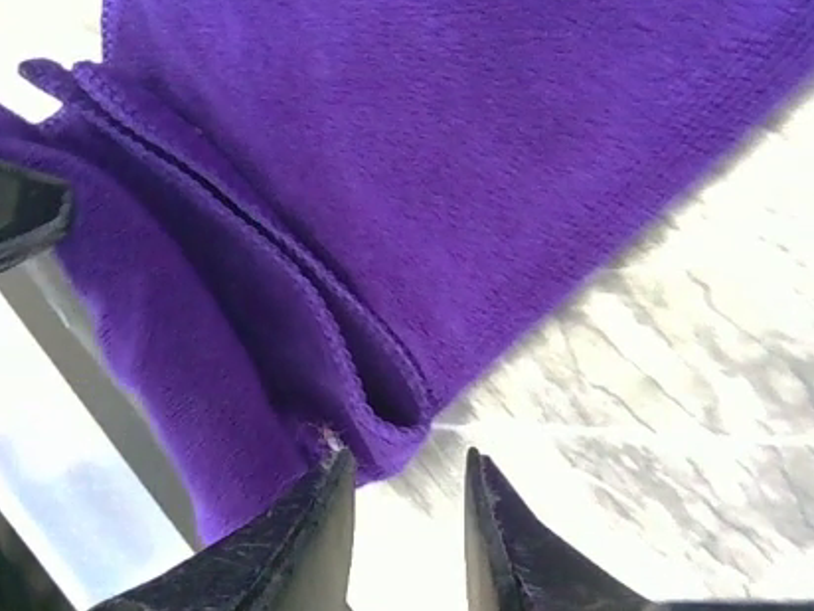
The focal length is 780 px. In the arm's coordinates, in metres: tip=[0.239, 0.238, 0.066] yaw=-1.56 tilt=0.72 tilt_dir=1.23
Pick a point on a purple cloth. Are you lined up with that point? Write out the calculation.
Purple cloth: pixel (368, 129)
Where the gripper would land, going straight down: (559, 345)
Error right in the picture ~ -0.051 m
Error up in the picture ~ 0.043 m
Picture right, in the arm's axes = (cos(yaw), sin(yaw)) = (cos(-1.56), sin(-1.56)) = (0.011, -1.000)
Picture up, in the arm's axes = (-sin(yaw), cos(yaw)) = (1.000, 0.011)
Move = error right * picture right + error up * picture up = -0.051 * (0.011, -1.000) + 0.043 * (1.000, 0.011) = (0.042, 0.051) m
Target = tip + move = (0.239, 0.238) + (0.042, 0.051) = (0.281, 0.289) m
Distance to move = sqrt(0.042**2 + 0.051**2) = 0.066 m
Lined up (within 0.02 m)? 0.066 >= 0.02, so no
